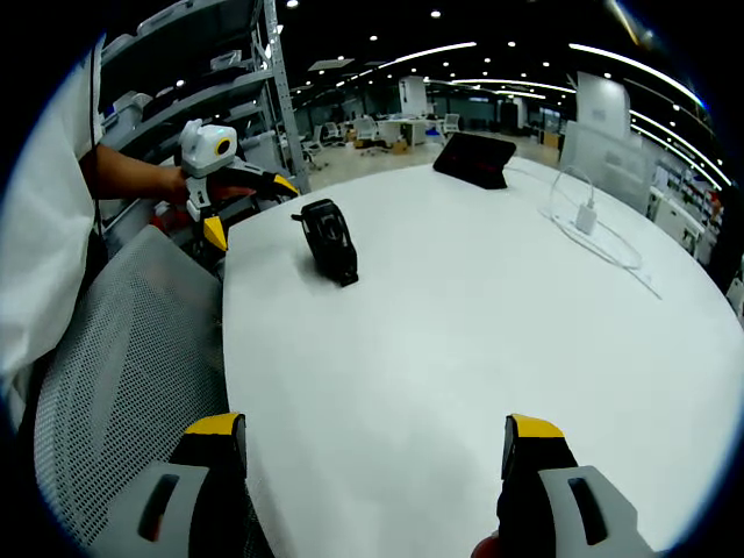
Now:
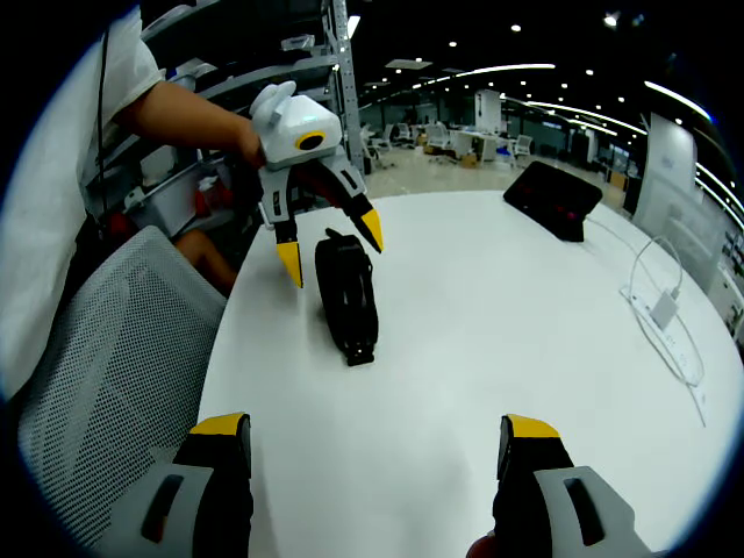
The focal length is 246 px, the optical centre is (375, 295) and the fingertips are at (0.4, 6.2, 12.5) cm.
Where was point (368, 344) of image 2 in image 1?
[352, 269]
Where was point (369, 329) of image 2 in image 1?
[350, 260]
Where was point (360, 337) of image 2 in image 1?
[345, 267]
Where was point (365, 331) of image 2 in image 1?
[348, 262]
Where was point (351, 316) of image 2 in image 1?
[336, 254]
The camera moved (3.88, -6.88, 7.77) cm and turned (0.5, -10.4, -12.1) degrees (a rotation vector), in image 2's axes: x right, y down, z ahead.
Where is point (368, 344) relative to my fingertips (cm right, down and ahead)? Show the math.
Match in image 1: (352, 269)
Lens distortion: small
Without the rotation = (352, 269) rotated by (-0.5, 10.4, 12.1) degrees = (402, 272)
Disparity in y = 272 − 344 = -72 px
Pixels from centre = 272 − 295 = -23 px
Depth = (focal length × move down − pixels from centre × move ahead) ÷ disparity = (246 × (-6.88) − (-23) × 7.77) ÷ (-72) = (-1692.48 − (-178.71)) ÷ (-72) = -1513.77 ÷ (-72) = 21.0 cm
Right of the camera = (x − centre x) × depth ÷ focal length = (368 − 375) × 21.0 ÷ 246 = -0.6 cm
Down from the camera = (y − centre y) × depth ÷ focal length = (344 − 295) × 21.0 ÷ 246 = 4.2 cm
From the fingertips = (right, down, depth) − fingertips = (-0.6, 4.2, 21.0) − (0.4, 6.2, 12.5) = (-1.0, -2.0, 8.5) cm
Between the fingers? no
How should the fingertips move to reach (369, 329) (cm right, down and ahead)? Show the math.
Match in image 1: (350, 260)
Lens distortion: small
Without the rotation = (350, 260) rotated by (-0.5, 10.4, 12.1) degrees = (402, 262)
Disparity in y = 262 − 329 = -67 px
Pixels from centre = 262 − 295 = -33 px
Depth = (focal length × move down − pixels from centre × move ahead) ÷ disparity = (246 × (-6.88) − (-33) × 7.77) ÷ (-67) = (-1692.48 − (-256.41)) ÷ (-67) = -1436.07 ÷ (-67) = 21.4 cm
Right of the camera = (x − centre x) × depth ÷ focal length = (369 − 375) × 21.4 ÷ 246 = -0.5 cm
Down from the camera = (y − centre y) × depth ÷ focal length = (329 − 295) × 21.4 ÷ 246 = 3.0 cm
From the fingertips = (right, down, depth) − fingertips = (-0.5, 3.0, 21.4) − (0.4, 6.2, 12.5) = (-0.9, -3.2, 8.9) cm
Between the fingers? no
